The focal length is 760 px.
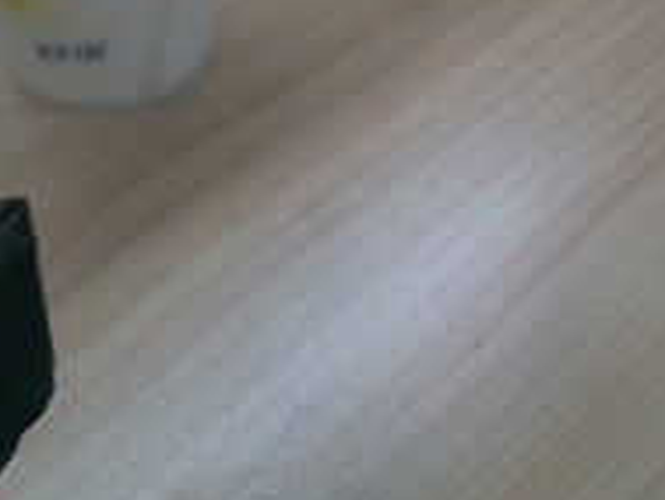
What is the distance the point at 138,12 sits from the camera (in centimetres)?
15.5

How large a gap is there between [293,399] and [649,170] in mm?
97

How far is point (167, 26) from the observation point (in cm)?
16.3

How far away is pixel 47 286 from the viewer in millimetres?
152

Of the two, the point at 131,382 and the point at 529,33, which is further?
the point at 529,33

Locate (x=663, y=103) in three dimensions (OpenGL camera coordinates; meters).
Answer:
(0.082, 0.036, -0.184)

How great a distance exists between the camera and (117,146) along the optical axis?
0.172 meters

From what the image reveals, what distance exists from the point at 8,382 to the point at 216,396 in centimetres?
5.7

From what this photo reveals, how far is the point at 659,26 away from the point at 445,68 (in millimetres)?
63

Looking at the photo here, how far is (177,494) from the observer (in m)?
0.130

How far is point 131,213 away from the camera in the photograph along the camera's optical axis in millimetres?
162

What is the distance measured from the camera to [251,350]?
0.475 ft

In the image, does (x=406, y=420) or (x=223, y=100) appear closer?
(x=406, y=420)

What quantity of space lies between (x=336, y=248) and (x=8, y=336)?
81 mm

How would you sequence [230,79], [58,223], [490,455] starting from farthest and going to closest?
1. [230,79]
2. [58,223]
3. [490,455]

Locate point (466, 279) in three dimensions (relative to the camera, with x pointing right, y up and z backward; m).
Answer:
(0.027, -0.006, -0.155)

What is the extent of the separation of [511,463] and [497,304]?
3.2cm

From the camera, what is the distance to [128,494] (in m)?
0.130

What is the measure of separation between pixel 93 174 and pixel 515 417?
0.333 ft

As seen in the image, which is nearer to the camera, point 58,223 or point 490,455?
point 490,455

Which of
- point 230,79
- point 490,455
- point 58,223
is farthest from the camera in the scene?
point 230,79

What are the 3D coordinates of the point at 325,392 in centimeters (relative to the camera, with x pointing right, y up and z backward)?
(-0.1, -2.6, -14.1)

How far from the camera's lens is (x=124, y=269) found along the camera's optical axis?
0.154 meters
